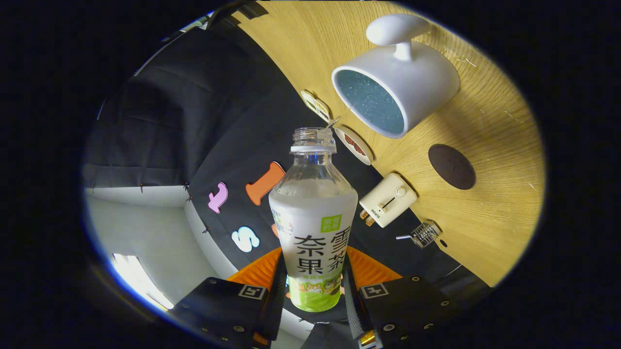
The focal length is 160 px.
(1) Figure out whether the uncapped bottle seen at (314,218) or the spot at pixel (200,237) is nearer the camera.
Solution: the uncapped bottle seen at (314,218)
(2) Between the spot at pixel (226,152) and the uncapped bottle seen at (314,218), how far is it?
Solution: ~117.2 centimeters
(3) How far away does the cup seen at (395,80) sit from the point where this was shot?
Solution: ~5.8 centimeters
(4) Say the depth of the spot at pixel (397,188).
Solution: ~39.4 centimeters
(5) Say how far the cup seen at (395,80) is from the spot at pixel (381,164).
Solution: ~45.3 centimeters
